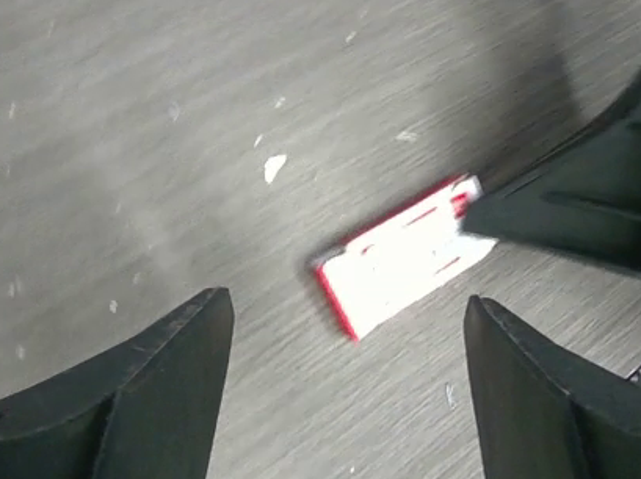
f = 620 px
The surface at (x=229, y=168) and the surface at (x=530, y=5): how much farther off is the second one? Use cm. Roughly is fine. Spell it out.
Five centimetres
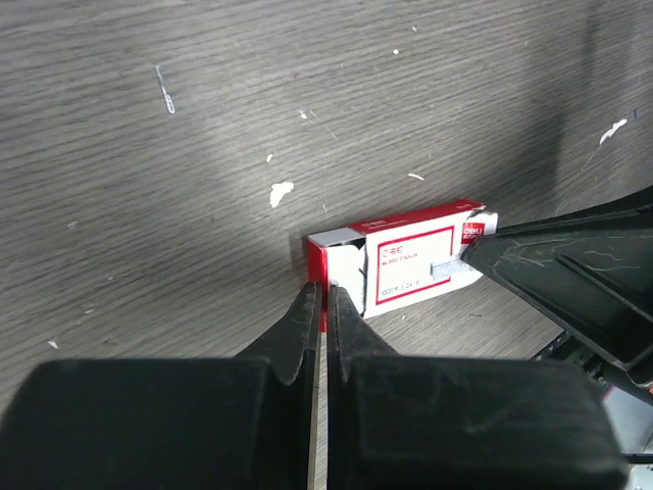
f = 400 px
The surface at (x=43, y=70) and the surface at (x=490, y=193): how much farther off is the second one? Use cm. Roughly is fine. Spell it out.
Eleven centimetres
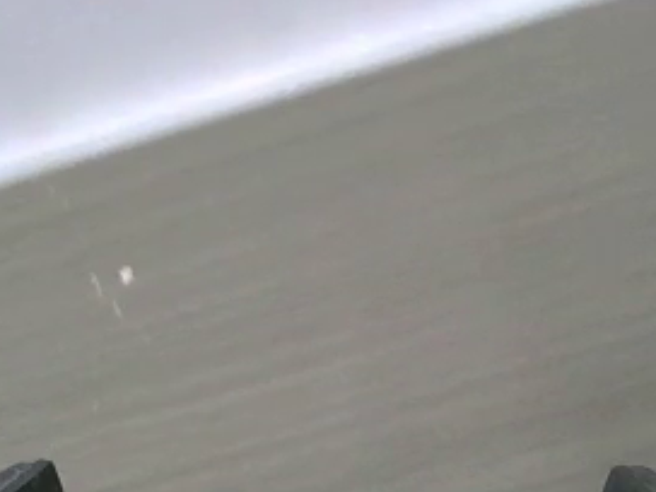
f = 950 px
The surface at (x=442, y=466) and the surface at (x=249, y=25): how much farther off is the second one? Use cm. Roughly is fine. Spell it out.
Nineteen centimetres
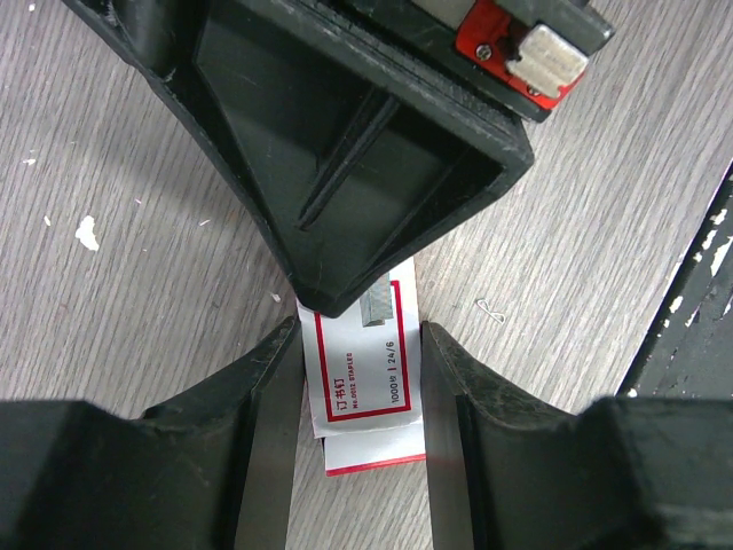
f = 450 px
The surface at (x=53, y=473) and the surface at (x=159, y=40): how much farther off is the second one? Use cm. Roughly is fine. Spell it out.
Four centimetres
